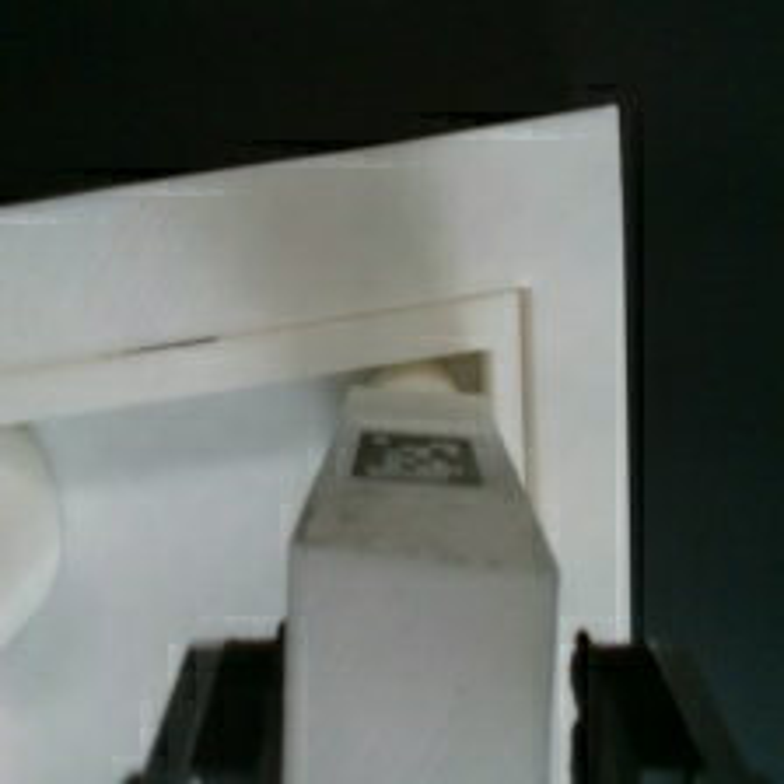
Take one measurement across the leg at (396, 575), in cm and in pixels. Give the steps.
Real size ~ 2.9 cm
Opposite edges: (288, 575), (554, 575)
Size in the image = 554 - 288 = 266 px
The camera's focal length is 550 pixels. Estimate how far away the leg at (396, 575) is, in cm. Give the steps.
Depth = focal length * real size / size in the image = 550 * 2.9 / 266 = 6.0 cm
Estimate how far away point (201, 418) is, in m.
0.152
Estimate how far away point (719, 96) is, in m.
0.145
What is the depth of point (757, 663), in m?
0.159
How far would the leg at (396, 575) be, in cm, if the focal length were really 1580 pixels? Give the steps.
Depth = focal length * real size / size in the image = 1580 * 2.9 / 266 = 17.2 cm
